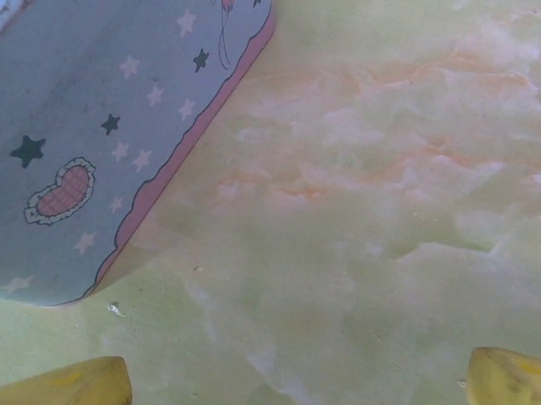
Could you estimate how far the desk seen at (429, 163) is from the camera?
Answer:
~0.129 metres.
How far does the spot at (167, 201) lie from the point of view of this shot?
Answer:
~0.134 metres.
In this photo, does the spot at (219, 384) lie less than 0.2 metres from the point the shot was taken from? Write 1 for yes and 0 for no.
Answer:
1
